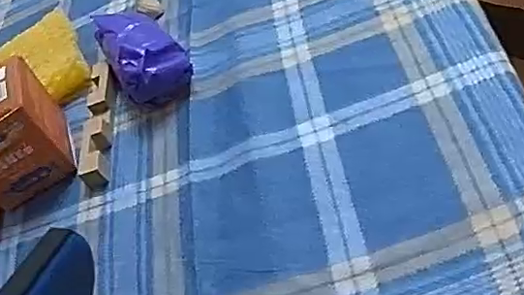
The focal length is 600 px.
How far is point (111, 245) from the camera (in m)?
0.22
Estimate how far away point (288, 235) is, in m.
0.20
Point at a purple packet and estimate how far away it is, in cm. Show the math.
Position in the image: (154, 70)
Endpoints: (111, 68), (173, 38)
Span in pixels = √((173 − 111)² + (68 − 38)²) = 69 px
Real span ≈ 3.2 cm
Depth = focal length × real span ÷ span in pixels = 600 × 3.2 ÷ 69 = 27.8 cm
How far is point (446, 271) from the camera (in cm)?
17.6
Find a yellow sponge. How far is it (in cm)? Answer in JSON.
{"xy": [46, 44], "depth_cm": 31.8}
